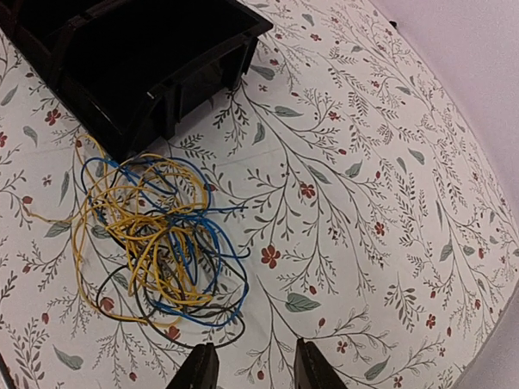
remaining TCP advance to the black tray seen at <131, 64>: 0.247 m
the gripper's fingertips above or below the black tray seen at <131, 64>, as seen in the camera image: below
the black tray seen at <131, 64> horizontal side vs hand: left
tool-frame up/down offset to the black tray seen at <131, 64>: up 0.106 m
